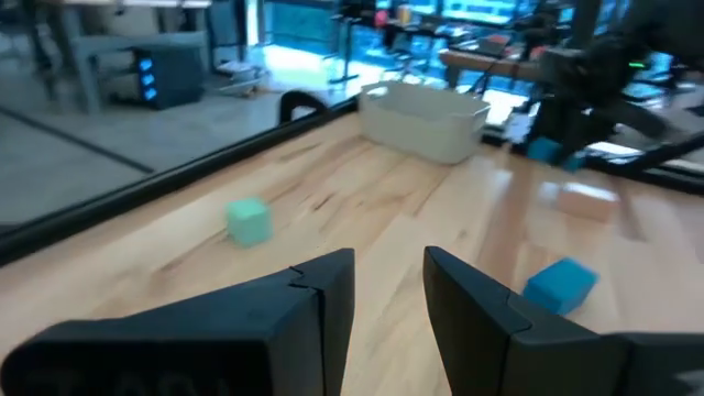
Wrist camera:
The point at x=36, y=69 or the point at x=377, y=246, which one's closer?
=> It looks like the point at x=377, y=246 is nearer.
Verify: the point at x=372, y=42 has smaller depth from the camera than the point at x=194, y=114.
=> No.
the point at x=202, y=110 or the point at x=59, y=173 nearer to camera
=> The point at x=59, y=173 is closest.
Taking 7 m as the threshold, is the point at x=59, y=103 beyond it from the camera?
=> No.
